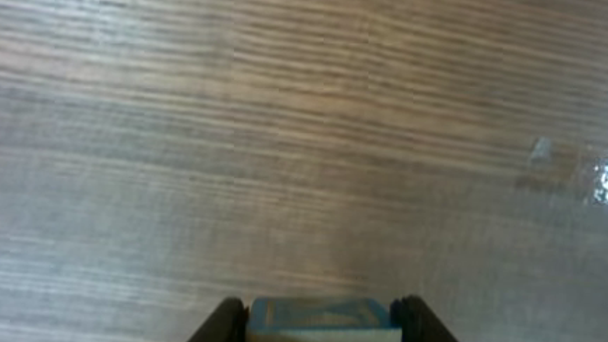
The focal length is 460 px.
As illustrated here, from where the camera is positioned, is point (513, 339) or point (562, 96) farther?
point (513, 339)

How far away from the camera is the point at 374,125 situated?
0.462 ft

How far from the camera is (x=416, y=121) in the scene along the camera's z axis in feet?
0.46

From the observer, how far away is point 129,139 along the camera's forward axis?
0.14m

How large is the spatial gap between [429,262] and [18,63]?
144 mm

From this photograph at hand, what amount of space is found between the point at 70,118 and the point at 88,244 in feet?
0.14

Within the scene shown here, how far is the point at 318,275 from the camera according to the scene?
0.514 ft

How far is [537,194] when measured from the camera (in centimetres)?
14.5

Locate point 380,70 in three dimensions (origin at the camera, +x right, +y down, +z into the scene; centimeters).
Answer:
(2.3, -3.0, 13.6)

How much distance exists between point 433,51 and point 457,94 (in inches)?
0.60

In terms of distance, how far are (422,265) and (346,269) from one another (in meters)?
0.03

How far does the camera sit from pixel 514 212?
14.8cm

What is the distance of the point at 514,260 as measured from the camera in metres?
0.15

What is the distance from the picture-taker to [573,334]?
160 mm

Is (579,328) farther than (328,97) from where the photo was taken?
Yes

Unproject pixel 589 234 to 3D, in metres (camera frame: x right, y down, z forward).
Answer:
(0.097, 0.022, 0.149)

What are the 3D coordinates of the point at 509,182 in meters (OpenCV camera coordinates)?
(0.067, 0.004, 0.145)

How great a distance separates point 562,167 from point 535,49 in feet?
0.13

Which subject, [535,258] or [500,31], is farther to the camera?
[535,258]

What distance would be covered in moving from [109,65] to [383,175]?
0.09 meters

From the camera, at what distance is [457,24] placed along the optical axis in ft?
0.43
